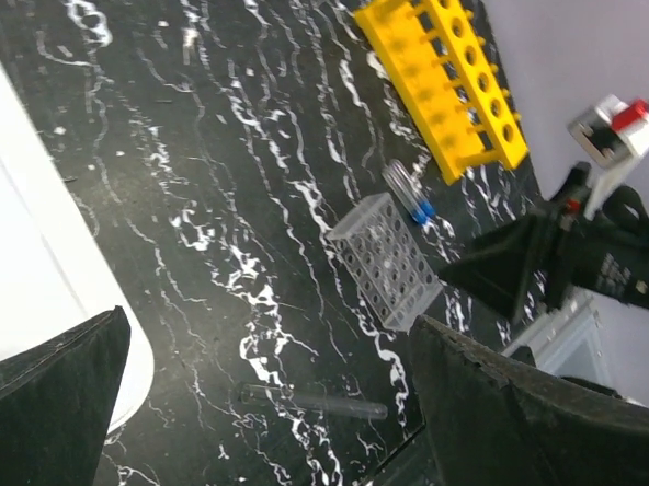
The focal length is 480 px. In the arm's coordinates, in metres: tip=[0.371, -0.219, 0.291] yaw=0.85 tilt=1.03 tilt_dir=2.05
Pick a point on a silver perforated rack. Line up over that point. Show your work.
Silver perforated rack: pixel (382, 258)
Going straight down, the gripper lands at: (93, 295)
Error right in the image ≈ 0.309 m
Error up in the image ≈ 0.040 m
Image right, in the arm's axes = (cos(yaw), sin(yaw)) = (cos(0.85), sin(0.85)) = (0.660, 0.751)
Image up, in the arm's axes = (-sin(yaw), cos(yaw)) = (-0.751, 0.660)
Move = error right × image right + error up × image up = 0.309 × (0.660, 0.751) + 0.040 × (-0.751, 0.660) = (0.174, 0.258) m
New position = tip + move = (0.371, -0.219) + (0.174, 0.258) = (0.545, 0.039) m
Length of the move = √(0.174² + 0.258²) = 0.311 m
Already lined up (within 0.02 m)? 0.311 ≥ 0.02, so no
